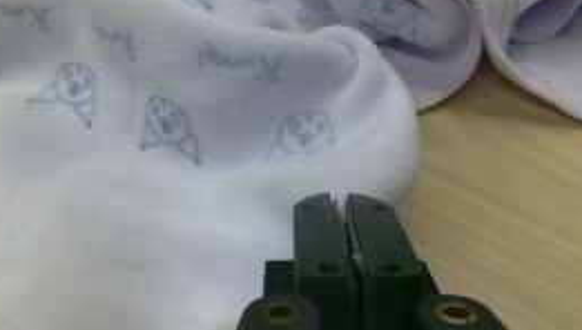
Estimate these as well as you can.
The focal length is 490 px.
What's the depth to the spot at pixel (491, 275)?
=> 15.6 cm
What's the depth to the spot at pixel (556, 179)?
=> 17.6 cm
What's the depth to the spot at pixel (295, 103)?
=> 16.8 cm
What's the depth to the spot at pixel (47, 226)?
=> 15.2 cm
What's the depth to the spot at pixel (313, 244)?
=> 8.8 cm
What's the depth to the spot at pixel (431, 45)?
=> 21.5 cm
